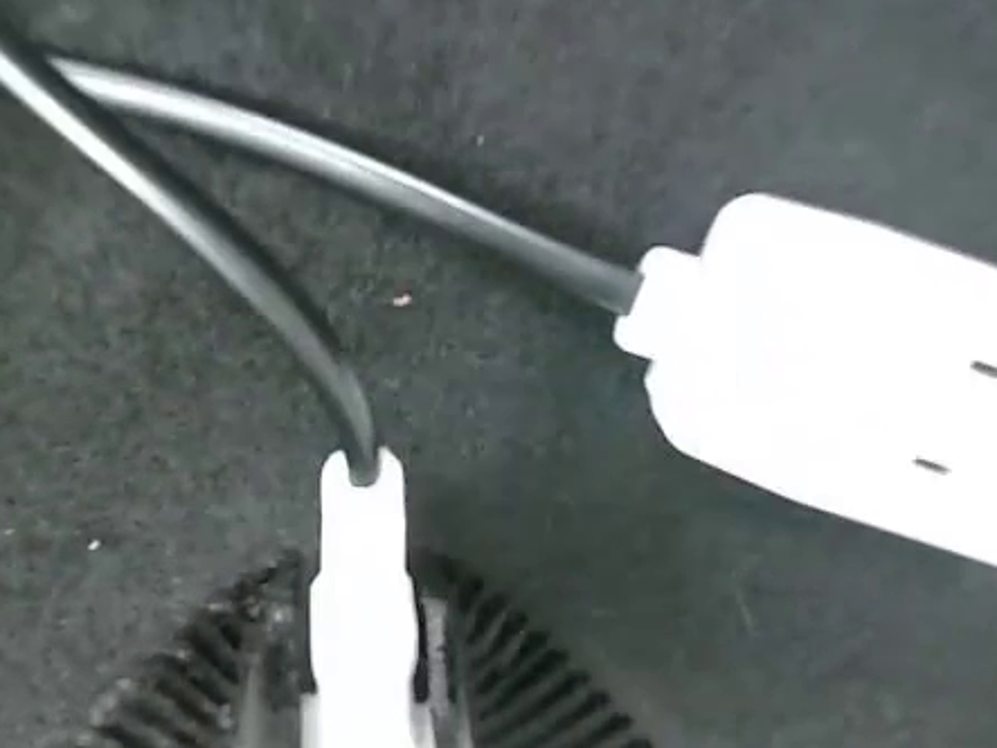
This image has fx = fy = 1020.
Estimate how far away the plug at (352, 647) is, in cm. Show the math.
Real size: about 1.3 cm
Edge pixels: (309, 647), (419, 647)
Size in pixels = 419 - 309 = 110 px
Distance = focal length * real size / size in pixels = 1020 * 1.3 / 110 = 12.1 cm
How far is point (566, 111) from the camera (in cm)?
11.5
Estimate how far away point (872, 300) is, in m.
0.111
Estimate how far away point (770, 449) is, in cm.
11.7
